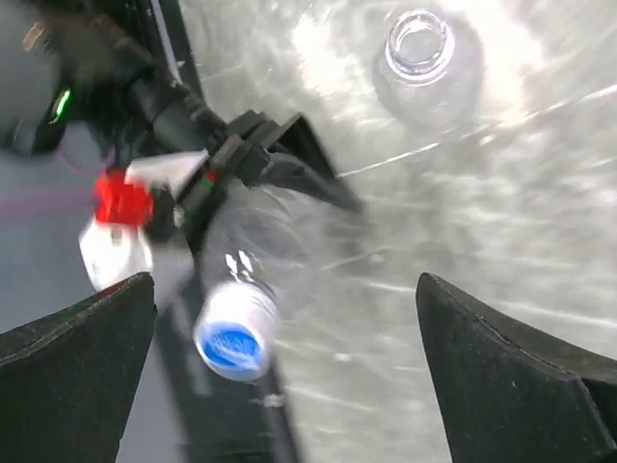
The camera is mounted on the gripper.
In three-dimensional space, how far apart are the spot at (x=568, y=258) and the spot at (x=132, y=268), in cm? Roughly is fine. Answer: About 34 cm apart.
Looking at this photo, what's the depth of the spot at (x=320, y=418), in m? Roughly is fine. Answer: 0.47 m, roughly.
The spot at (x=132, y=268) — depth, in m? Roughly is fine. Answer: Roughly 0.19 m.
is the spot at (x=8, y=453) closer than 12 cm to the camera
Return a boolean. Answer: true
